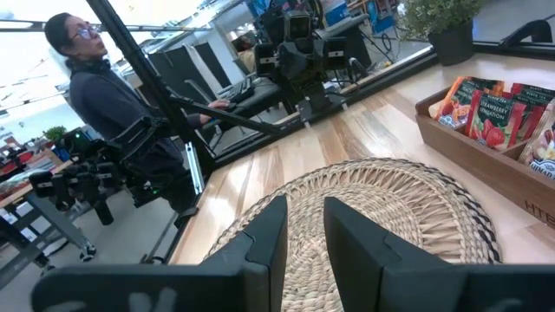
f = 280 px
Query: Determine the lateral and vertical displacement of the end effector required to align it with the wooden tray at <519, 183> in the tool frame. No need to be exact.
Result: 0.20 metres right / 0.05 metres down
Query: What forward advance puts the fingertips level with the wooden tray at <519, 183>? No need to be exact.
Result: Roughly 0.13 metres
